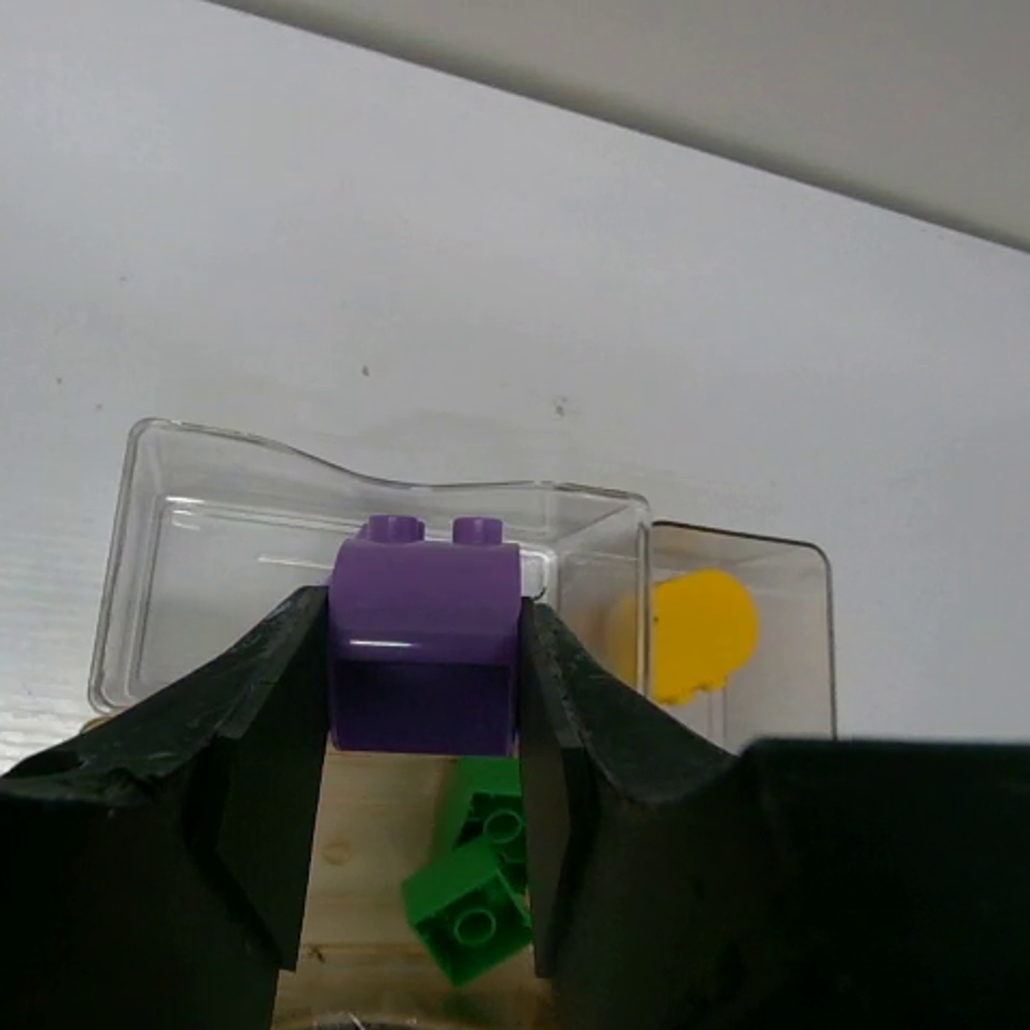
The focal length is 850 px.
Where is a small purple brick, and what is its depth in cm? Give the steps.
Pixel: (421, 610)
Edge pixels: (421, 751), (426, 541)
Span in the image = √((426 − 421)² + (751 − 541)²) = 210 px
True span ≈ 3.6 cm
Distance from the camera = focal length × true span ÷ span in the image = 850 × 3.6 ÷ 210 = 14.6 cm
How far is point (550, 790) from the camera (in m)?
0.091
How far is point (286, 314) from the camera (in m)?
0.317
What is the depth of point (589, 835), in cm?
6.7
